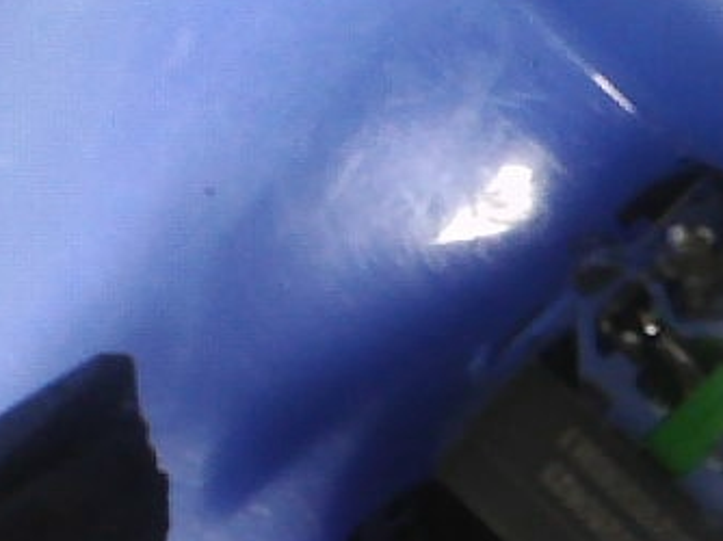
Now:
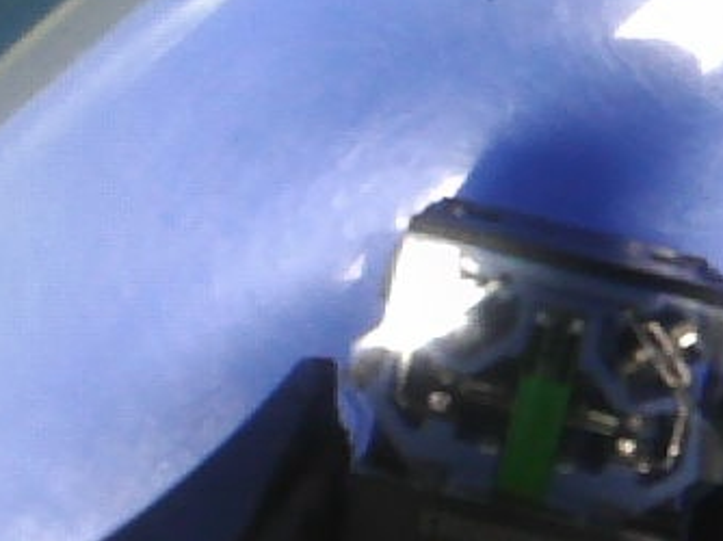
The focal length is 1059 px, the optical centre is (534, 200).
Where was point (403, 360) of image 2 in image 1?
moved
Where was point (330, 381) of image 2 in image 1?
on the gripper
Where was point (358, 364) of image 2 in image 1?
moved
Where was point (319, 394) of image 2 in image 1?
on the gripper
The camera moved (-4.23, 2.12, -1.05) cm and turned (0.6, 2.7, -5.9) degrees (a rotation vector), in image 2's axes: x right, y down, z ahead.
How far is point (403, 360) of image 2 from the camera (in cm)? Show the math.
Same point in image 1: it moved, so can't triangulate
Depth by eye ≈ 10.3 cm
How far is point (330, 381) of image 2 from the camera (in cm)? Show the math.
Same point in image 1: it moves with the camera, so can't triangulate
Depth by eye ≈ 11.6 cm
